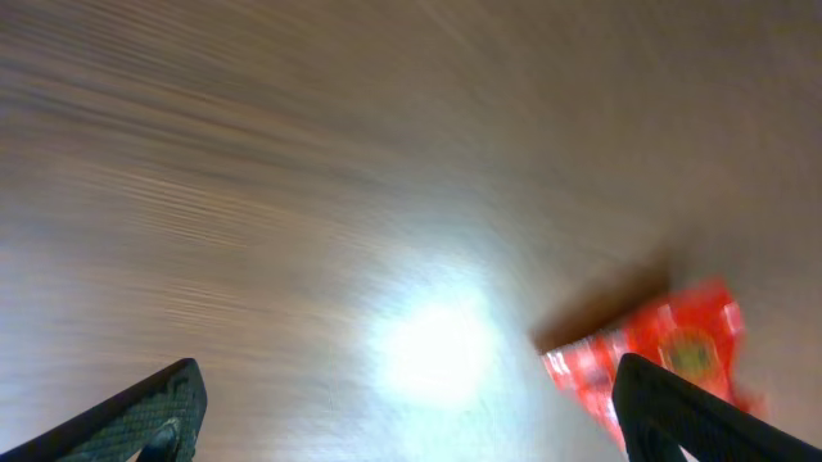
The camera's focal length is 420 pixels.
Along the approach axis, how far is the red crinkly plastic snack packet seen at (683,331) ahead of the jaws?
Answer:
roughly 12.5cm
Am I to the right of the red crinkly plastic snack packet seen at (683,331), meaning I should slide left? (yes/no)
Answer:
no
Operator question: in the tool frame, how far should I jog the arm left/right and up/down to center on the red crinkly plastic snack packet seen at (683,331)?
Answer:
16.3cm right, 9.0cm down
